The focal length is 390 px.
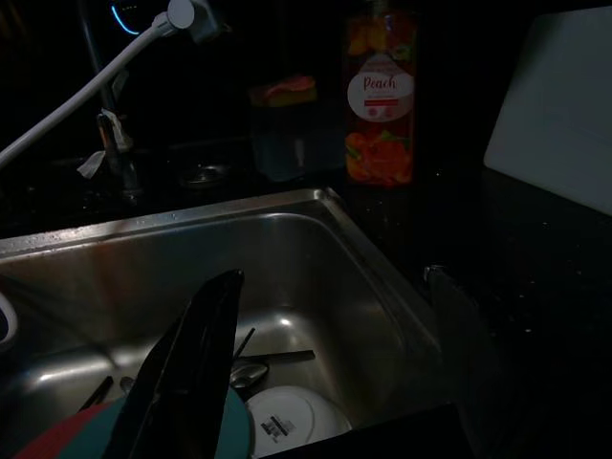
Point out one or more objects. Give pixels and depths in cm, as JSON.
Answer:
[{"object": "small white dish", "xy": [295, 419], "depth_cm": 41.2}]

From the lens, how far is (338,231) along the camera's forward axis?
0.472 metres

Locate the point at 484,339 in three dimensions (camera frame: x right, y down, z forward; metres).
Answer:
(0.037, 0.025, 0.078)

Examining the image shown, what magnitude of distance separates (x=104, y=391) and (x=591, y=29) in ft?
2.448

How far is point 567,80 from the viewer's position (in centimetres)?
43.9

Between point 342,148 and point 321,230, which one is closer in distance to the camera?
point 321,230

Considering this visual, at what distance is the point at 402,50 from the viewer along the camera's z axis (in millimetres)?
437

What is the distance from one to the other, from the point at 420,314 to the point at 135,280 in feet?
1.326

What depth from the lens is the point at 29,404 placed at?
20.31 inches

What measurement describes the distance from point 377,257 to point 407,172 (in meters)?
0.156

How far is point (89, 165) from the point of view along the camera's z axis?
511mm

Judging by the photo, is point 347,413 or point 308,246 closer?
point 347,413

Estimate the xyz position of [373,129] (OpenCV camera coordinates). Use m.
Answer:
(0.086, -0.110, 0.480)

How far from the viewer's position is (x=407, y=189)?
500 mm

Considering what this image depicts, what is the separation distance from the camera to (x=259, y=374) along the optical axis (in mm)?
528

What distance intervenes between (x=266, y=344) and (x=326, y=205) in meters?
0.227

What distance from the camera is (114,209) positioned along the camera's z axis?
55.4 cm

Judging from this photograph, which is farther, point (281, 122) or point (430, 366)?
point (281, 122)
